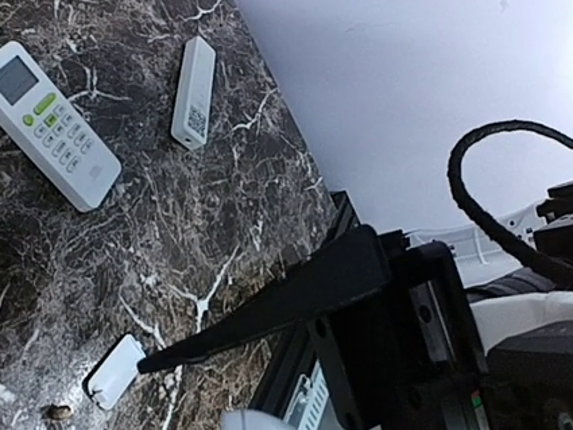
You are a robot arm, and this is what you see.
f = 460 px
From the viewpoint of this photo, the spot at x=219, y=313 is 44.0 cm away.
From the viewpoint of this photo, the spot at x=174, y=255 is 40.8 cm away.
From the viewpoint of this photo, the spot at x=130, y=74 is 41.8 cm away.
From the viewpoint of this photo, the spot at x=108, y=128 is 37.6 cm away.
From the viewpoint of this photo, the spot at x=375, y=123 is 79.2 cm away.
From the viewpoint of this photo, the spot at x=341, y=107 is 79.3 cm away.
